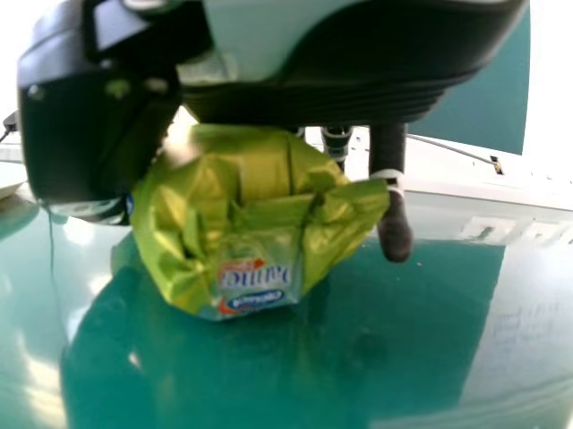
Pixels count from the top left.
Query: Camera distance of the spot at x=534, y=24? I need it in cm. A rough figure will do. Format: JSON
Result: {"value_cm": 61}
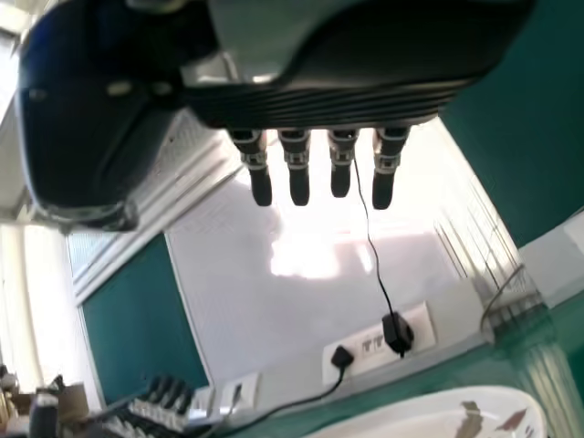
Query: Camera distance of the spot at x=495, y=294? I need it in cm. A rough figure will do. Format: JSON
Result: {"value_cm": 51}
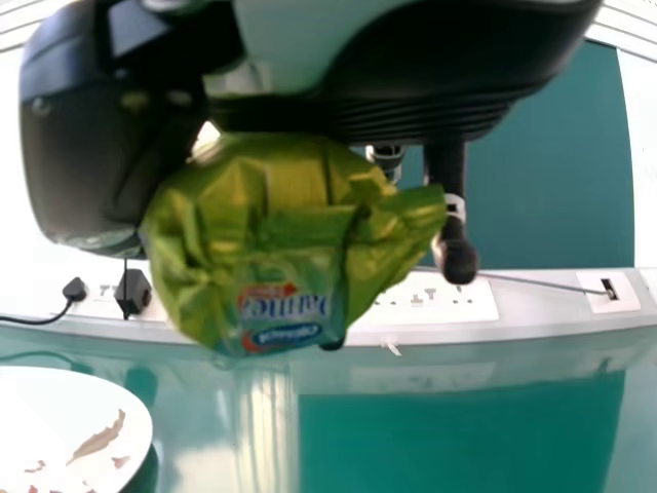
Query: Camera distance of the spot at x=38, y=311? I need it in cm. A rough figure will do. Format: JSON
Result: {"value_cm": 51}
